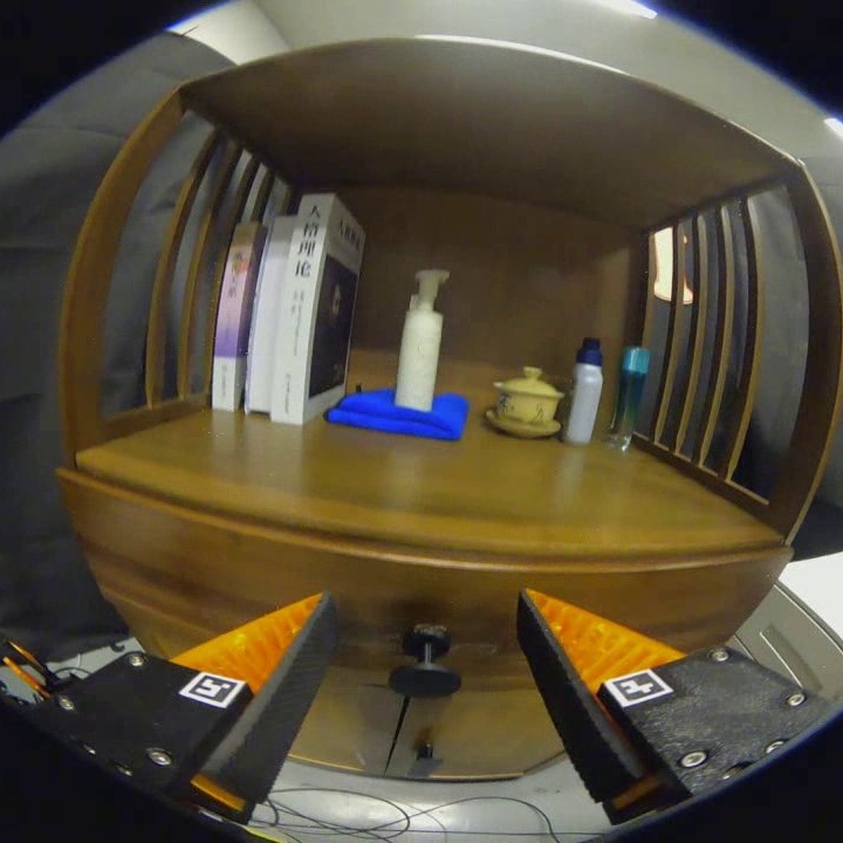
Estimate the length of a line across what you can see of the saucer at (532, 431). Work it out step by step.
Physical span ≈ 7.8 cm
Edge pixels: (487, 419), (555, 431)
Span in the image = √((555 - 487)² + (431 - 419)²) = 69 px
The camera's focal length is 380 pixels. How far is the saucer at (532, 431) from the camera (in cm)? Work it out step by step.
Depth = focal length × physical span / span in the image = 380 × 7.8 / 69 = 43.0 cm
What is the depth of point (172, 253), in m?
0.247
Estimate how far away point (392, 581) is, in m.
0.178
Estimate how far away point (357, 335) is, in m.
0.505
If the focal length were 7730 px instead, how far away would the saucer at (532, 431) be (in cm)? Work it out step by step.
Depth = focal length × physical span / span in the image = 7730 × 7.8 / 69 = 873.8 cm
